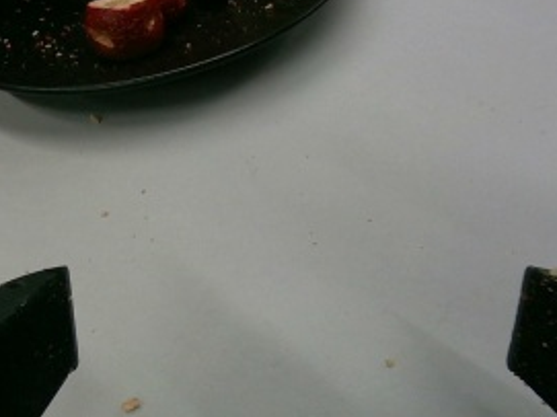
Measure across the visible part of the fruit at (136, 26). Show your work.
Actual size ≈ 3.1 cm
Edges: (85, 26), (165, 26)
Size in pixels = 165 − 85 = 80 px
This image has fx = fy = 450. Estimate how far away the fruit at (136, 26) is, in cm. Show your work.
Distance = focal length × actual size / size in pixels = 450 × 3.1 / 80 = 17.4 cm
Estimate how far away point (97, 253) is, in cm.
14.7
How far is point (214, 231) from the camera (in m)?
0.146
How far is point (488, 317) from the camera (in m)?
0.119
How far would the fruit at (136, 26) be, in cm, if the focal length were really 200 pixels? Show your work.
Distance = focal length × actual size / size in pixels = 200 × 3.1 / 80 = 7.8 cm
